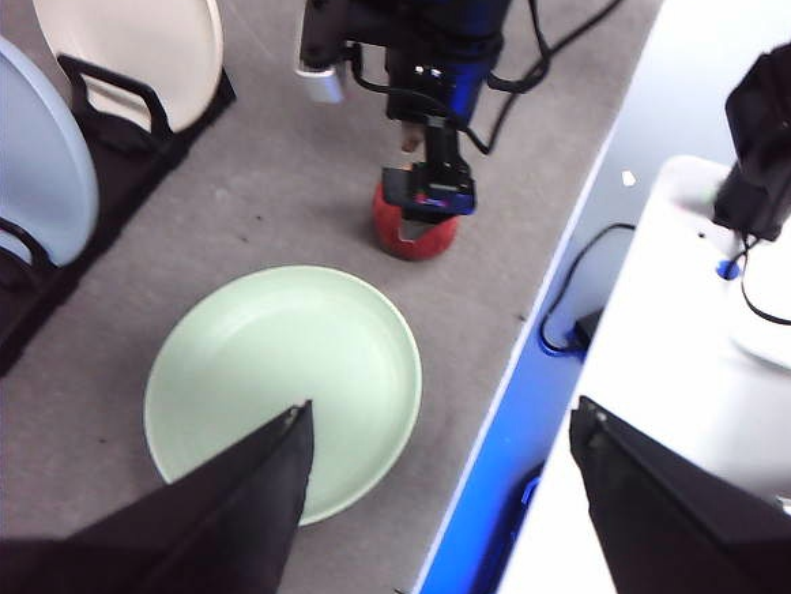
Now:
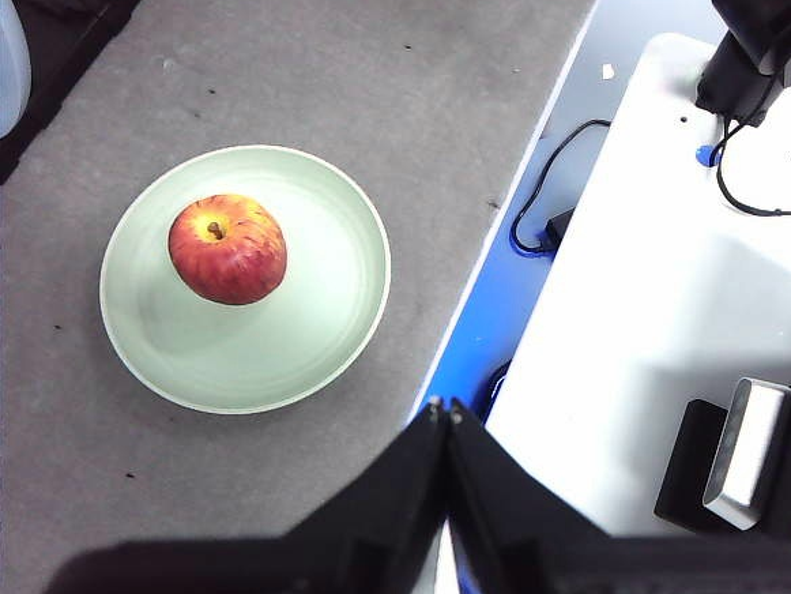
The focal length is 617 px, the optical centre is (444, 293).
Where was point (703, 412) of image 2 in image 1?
hidden
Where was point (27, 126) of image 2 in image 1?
[90, 251]
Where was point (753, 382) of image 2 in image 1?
[786, 502]
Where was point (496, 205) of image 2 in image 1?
[522, 317]
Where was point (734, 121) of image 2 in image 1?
[751, 236]
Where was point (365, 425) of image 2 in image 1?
[396, 542]
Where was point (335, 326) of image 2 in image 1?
[367, 438]
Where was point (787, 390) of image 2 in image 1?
out of view
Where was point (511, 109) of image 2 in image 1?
[535, 228]
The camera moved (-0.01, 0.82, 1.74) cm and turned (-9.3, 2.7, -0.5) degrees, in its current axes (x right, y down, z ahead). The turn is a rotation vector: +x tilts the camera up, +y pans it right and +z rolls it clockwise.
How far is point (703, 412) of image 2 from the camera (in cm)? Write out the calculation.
Match in image 1: hidden, so can't triangulate
Depth by eye ≈ 43.1 cm
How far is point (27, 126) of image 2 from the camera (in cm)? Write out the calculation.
Match in image 1: (90, 251)
Lens distortion: small
Corrected for the turn = (90, 251) rotated by (9.3, -2.7, 0.5) degrees = (41, 142)
Disparity in y = 142 - 126 = 16 px
Pixels from centre = 142 - 293 = -151 px
Depth = (focal length · move down - pixels from centre · move ahead) / disparity = (617 · 0.82 - (-151) · 1.74) / 16 = (505.94 - (-262.74)) / 16 = 768.68 / 16 = 48.0 cm
